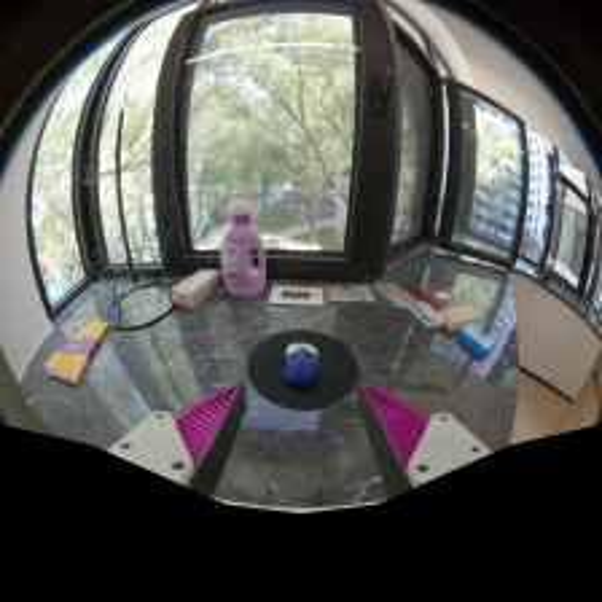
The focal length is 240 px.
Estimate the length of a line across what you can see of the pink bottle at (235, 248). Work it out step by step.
Physical span ≈ 11.2 cm
Edges: (221, 248), (262, 248)
Apparent span = 262 - 221 = 41 px
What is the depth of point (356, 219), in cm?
65.1
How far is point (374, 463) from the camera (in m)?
0.276
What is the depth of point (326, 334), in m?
0.543
